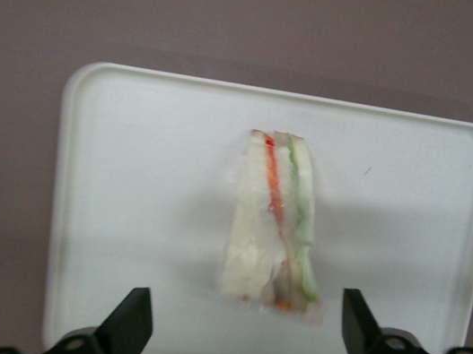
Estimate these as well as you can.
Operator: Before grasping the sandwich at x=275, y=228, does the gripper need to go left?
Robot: no
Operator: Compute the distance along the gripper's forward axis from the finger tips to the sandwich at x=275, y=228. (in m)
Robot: 0.143 metres
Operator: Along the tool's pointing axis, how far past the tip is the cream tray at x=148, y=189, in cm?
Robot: 13.8 centimetres
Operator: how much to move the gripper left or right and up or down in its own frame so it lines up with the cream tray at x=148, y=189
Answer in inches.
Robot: left 3.7 inches, then up 1.0 inches
